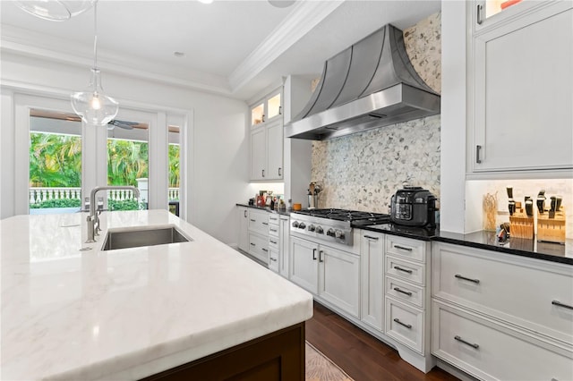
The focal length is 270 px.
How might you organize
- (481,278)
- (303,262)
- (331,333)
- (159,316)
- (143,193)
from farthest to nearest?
(143,193)
(303,262)
(331,333)
(481,278)
(159,316)

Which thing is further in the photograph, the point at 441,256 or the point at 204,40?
the point at 204,40

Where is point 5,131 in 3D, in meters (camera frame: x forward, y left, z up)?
(3.31, 3.46, 0.73)

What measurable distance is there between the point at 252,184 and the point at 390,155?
2.89 metres

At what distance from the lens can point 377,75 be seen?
242 centimetres

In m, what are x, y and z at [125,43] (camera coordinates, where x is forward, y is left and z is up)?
(3.43, 2.05, 1.87)

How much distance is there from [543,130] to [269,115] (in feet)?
11.5

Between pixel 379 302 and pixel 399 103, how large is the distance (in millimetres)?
1510

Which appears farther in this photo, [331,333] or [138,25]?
[138,25]

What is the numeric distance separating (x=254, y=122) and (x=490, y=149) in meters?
3.84

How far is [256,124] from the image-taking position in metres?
4.80

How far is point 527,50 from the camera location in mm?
1547

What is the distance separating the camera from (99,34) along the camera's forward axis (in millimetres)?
3225

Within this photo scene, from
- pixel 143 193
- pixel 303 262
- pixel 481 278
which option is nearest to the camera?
pixel 481 278

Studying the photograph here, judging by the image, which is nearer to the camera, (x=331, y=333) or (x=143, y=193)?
(x=331, y=333)

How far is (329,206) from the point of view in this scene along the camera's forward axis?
11.9ft

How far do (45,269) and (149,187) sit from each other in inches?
141

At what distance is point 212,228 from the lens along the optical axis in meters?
4.65

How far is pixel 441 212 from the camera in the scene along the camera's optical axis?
1.95 meters

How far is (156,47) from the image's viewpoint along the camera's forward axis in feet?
11.6

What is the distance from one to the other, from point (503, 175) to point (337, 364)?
1644mm

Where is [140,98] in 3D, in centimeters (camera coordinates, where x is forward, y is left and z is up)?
(404, 219, 138)

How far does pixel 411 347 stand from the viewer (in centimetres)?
181
